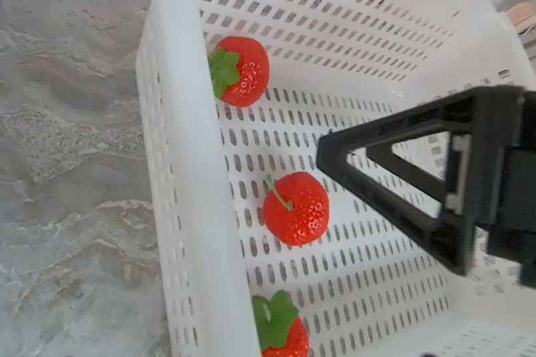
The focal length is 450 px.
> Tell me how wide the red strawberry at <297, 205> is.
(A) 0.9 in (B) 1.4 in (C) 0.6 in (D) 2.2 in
B
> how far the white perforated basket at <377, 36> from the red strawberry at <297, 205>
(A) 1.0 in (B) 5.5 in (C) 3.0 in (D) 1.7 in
B
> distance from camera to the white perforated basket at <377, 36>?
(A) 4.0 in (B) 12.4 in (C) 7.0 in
B
